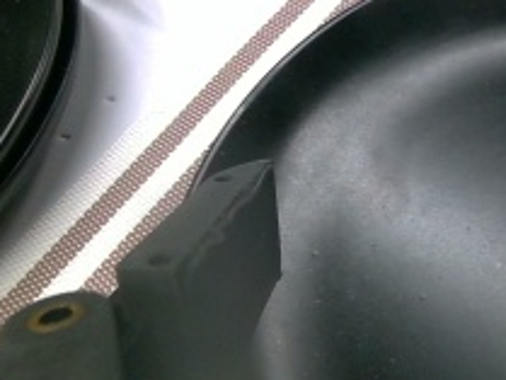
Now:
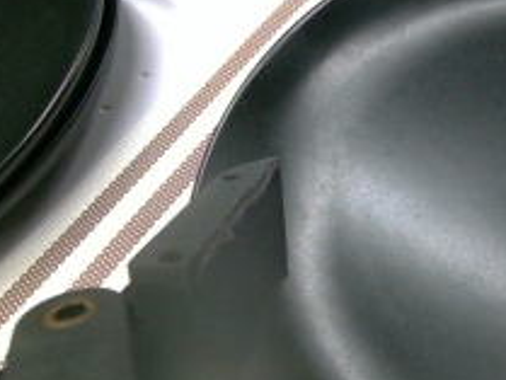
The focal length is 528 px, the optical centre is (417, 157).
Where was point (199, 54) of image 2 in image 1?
[173, 77]
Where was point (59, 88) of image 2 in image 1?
[7, 125]
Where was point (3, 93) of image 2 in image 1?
out of view
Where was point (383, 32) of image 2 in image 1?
[384, 68]
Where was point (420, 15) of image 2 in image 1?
[425, 50]
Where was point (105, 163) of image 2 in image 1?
[64, 203]
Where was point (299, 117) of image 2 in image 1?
[287, 167]
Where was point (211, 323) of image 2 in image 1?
on the gripper
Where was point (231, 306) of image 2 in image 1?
on the gripper
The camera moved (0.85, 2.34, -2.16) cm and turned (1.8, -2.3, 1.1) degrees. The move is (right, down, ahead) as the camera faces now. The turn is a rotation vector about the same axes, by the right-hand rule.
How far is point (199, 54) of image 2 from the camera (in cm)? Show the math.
In image 1: (173, 77)
Lens distortion: small
Corrected for the turn = (173, 77) rotated by (-1.8, 2.3, -1.1) degrees = (198, 100)
Disparity in y = 100 − 54 = 46 px
Pixels from centre = 100 − 157 = -57 px
Depth = (focal length × move down − pixels from centre × move ahead) / disparity = (528 × 2.34 − (-57) × (-2.16)) / 46 = (1235.52 − 123.12) / 46 = 1112.4 / 46 = 24.2 cm
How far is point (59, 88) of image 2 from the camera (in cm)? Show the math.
In image 1: (7, 125)
Lens distortion: too large to triangulate
Depth ≈ 19.6 cm
